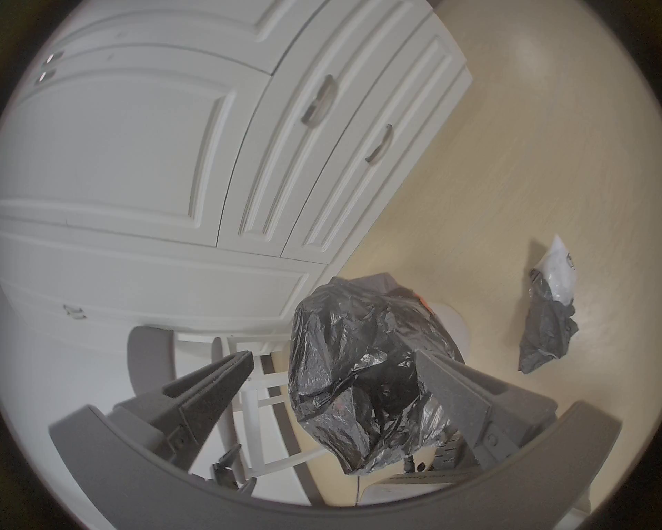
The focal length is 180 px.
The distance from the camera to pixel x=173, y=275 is 405mm.
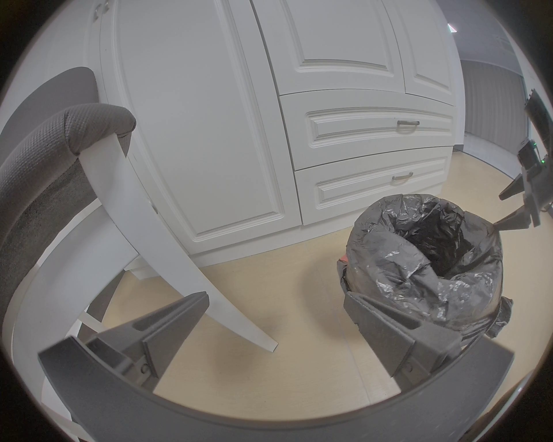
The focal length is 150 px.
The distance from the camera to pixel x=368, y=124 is 318mm.
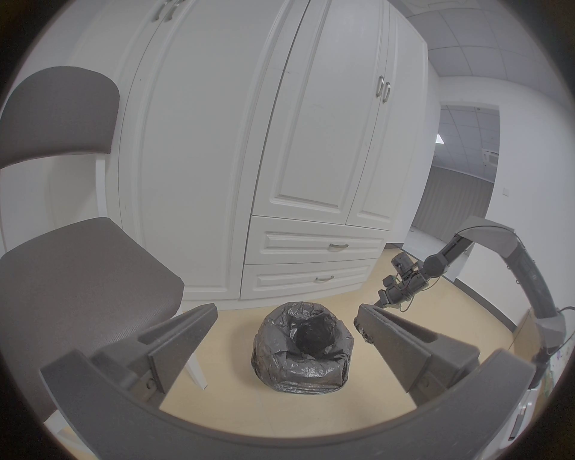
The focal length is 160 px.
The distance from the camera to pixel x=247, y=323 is 576mm.
